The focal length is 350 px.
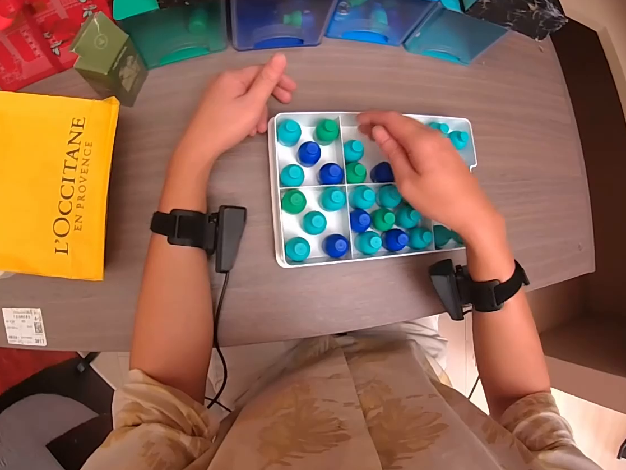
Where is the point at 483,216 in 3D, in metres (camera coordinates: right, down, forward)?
(0.160, -0.017, 0.296)

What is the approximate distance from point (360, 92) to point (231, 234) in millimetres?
243

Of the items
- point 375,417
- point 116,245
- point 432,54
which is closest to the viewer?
point 375,417

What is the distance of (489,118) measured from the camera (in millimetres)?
450

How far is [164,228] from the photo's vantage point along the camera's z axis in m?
0.318

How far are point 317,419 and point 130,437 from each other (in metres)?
0.164

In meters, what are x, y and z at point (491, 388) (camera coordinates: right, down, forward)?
(0.215, 0.191, 0.350)

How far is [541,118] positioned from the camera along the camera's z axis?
1.548 ft

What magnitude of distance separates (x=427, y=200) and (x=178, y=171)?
0.244 m

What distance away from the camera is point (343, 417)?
0.930ft

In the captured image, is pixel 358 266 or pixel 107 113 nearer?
pixel 107 113

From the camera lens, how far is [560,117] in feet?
1.576

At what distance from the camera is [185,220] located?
1.065 ft

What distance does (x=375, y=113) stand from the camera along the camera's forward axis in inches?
13.06

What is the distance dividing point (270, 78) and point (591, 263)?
0.629 m

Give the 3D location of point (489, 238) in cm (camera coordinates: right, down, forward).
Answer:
(16.7, 0.5, 29.6)

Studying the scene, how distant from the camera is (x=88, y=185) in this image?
29.0 cm

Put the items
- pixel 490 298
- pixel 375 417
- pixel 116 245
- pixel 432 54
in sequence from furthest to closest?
1. pixel 432 54
2. pixel 116 245
3. pixel 490 298
4. pixel 375 417

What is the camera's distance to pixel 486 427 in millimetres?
279

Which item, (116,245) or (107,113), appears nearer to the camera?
(107,113)

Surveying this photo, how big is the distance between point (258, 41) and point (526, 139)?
0.433m

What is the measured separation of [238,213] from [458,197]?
218 millimetres

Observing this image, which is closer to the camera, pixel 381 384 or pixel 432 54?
pixel 381 384
